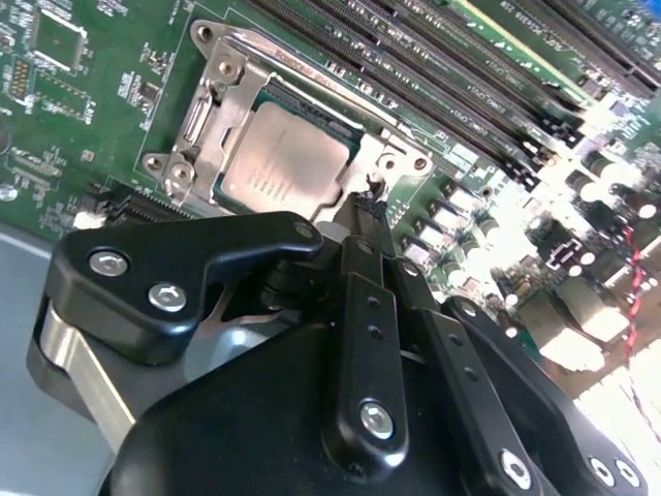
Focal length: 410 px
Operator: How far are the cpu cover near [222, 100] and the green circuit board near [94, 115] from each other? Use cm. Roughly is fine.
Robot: Roughly 5 centimetres
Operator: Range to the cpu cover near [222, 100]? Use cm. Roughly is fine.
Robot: Roughly 15 centimetres
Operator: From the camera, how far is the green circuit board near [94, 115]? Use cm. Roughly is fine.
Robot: Roughly 16 centimetres
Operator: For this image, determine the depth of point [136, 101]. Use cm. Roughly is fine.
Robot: Roughly 16 centimetres
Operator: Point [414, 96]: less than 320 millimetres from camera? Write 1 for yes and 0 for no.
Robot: 1
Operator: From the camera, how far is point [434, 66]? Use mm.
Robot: Roughly 145 millimetres
